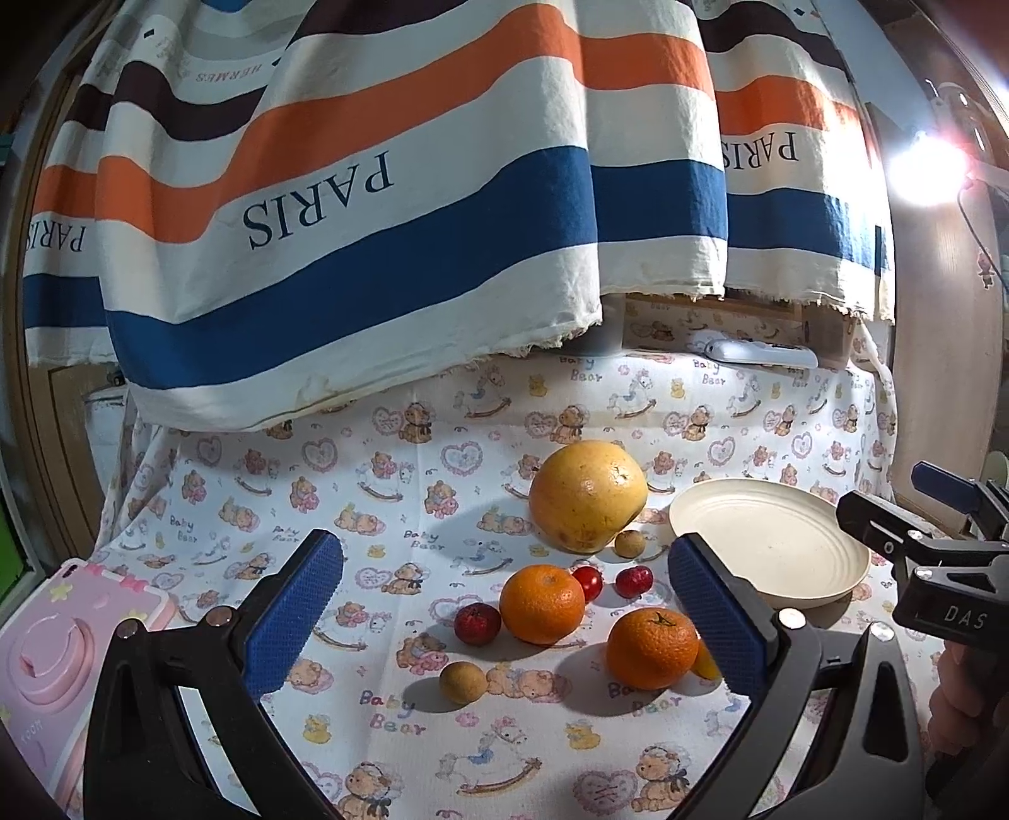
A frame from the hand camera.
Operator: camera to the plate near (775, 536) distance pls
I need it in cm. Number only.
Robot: 27.6
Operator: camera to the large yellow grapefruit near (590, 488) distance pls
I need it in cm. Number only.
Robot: 25.8
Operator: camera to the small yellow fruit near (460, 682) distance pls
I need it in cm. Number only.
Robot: 15.7
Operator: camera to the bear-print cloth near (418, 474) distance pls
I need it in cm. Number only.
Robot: 33.9
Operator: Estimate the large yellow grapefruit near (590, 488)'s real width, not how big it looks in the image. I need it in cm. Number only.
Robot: 8.5
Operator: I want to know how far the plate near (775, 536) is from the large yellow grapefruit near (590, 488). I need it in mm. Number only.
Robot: 197
